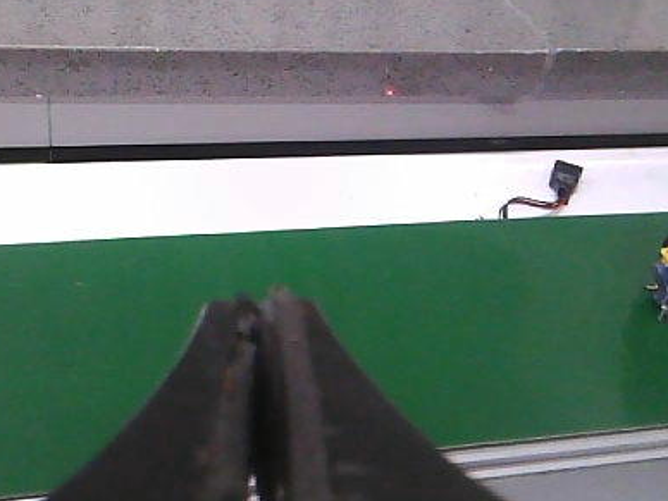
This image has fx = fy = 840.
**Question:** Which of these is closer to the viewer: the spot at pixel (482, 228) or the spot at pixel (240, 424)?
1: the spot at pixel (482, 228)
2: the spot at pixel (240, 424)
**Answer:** 2: the spot at pixel (240, 424)

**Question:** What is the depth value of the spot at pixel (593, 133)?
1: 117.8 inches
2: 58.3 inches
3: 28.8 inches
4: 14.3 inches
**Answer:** 3: 28.8 inches

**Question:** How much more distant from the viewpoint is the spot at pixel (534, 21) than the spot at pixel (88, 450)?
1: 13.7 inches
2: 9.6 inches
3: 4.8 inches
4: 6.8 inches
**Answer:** 1: 13.7 inches

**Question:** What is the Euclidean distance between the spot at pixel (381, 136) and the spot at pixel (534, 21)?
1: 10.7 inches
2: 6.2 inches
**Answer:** 2: 6.2 inches

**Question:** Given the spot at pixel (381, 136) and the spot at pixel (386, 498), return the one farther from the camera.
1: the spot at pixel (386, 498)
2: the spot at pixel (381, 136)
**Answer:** 2: the spot at pixel (381, 136)

